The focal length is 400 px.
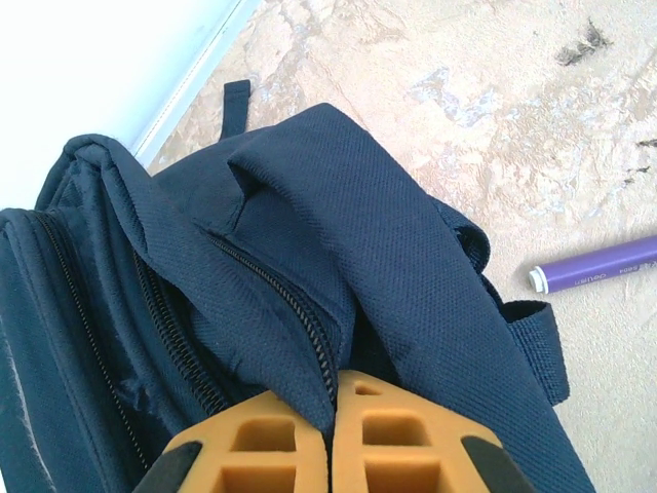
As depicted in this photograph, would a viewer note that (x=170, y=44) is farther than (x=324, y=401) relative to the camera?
Yes

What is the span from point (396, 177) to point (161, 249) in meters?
0.057

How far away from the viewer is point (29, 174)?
0.381 m

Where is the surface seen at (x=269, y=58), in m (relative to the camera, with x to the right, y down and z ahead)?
(-0.047, -0.160, 0.343)

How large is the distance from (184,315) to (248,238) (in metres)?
0.025

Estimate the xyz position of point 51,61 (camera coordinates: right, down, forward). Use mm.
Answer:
(-240, -161, 348)

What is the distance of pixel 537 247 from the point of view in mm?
225

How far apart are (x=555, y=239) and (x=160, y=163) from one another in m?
0.319

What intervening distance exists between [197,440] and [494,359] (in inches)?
2.33

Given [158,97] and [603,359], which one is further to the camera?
[158,97]

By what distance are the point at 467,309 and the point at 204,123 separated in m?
0.321

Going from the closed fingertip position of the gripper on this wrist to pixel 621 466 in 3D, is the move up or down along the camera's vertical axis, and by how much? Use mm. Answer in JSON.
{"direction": "down", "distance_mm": 70}

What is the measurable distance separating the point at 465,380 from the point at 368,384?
0.020m

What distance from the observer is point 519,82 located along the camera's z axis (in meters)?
0.255

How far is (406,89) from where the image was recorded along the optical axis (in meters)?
0.284

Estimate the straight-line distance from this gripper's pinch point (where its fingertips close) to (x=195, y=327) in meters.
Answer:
0.035

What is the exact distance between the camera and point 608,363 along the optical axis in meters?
0.199

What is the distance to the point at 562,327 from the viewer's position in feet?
0.690

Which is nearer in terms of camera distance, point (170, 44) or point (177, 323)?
point (177, 323)

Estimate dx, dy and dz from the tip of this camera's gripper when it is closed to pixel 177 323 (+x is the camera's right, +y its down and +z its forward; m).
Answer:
(-0.036, -0.015, 0.002)

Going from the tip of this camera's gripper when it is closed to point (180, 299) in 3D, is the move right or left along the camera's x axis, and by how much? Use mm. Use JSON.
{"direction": "left", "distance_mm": 36}

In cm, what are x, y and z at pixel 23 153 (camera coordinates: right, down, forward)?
(-28.0, -8.4, 36.8)

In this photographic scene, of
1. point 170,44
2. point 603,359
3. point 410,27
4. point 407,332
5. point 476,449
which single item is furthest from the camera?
point 170,44

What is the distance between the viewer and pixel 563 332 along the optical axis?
0.687 ft

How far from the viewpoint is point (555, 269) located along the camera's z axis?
208 mm

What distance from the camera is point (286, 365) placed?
7.4cm

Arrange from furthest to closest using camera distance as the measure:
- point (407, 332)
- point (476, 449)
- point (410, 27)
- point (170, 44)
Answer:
1. point (170, 44)
2. point (410, 27)
3. point (407, 332)
4. point (476, 449)
